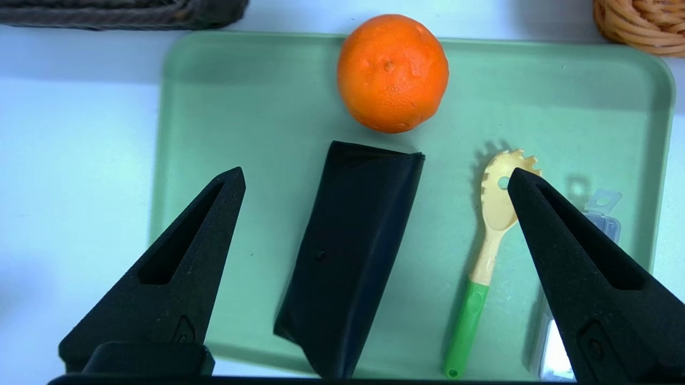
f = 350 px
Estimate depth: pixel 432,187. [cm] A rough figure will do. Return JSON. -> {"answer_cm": 27}
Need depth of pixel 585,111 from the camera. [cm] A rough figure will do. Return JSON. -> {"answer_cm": 25}
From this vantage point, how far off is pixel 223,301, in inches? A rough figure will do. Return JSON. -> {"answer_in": 12}
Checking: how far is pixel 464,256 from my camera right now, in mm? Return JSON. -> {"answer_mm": 264}
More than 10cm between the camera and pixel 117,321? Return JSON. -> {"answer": false}
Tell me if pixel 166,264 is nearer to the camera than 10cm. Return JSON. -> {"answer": true}
